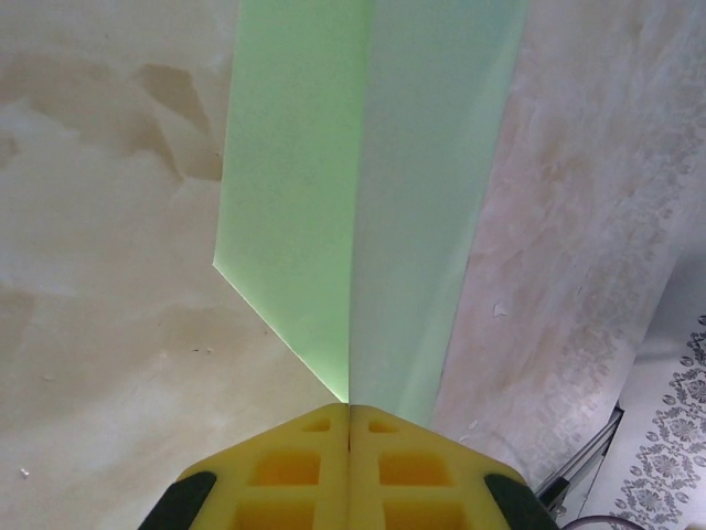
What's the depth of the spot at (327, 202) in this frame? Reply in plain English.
I'd say 11.2 centimeters.
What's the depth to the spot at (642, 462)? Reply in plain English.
Close to 60.7 centimeters.
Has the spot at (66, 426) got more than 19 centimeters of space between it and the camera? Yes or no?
no
